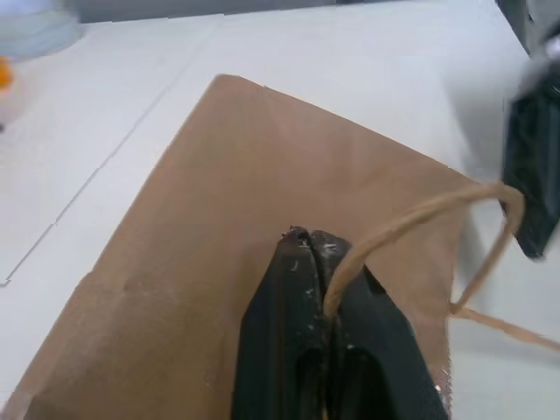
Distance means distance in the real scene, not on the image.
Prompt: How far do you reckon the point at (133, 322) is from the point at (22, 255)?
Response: 21.3 cm

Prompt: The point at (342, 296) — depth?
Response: 6.4 cm

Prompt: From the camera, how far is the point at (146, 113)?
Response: 36.5 cm

